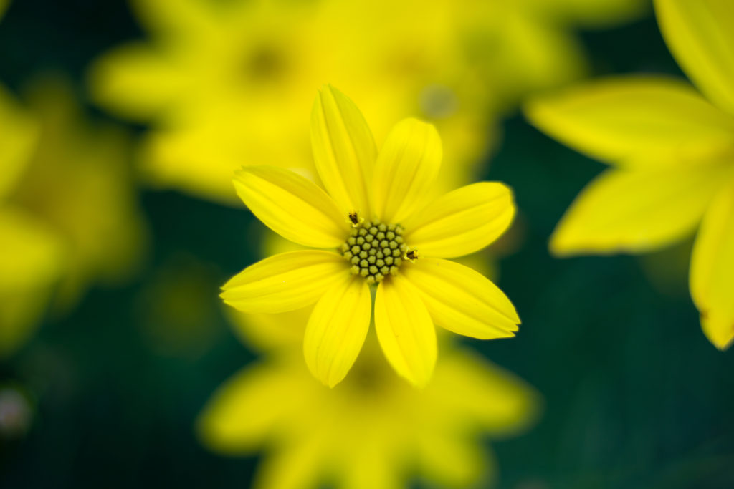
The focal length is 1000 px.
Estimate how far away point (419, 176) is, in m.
0.146
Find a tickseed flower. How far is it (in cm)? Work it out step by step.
Location: (373, 245)
Edges: (244, 168), (497, 337)
Size in the image = √((497 − 244)² + (337 − 168)²) = 304 px
True size ≈ 4.4 cm
Distance = focal length × true size / size in the image = 1000 × 4.4 / 304 = 14.5 cm
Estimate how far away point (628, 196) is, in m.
0.181
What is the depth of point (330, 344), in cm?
14.0
